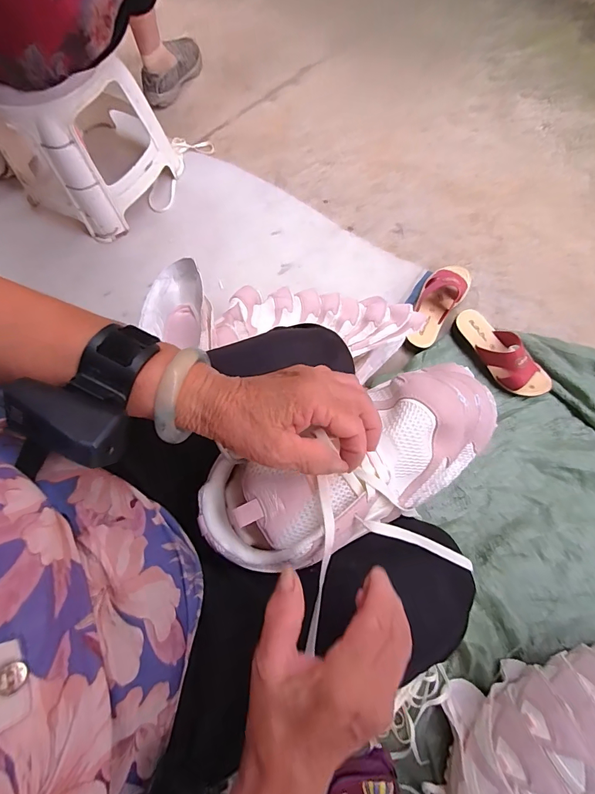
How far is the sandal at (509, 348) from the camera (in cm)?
81.0
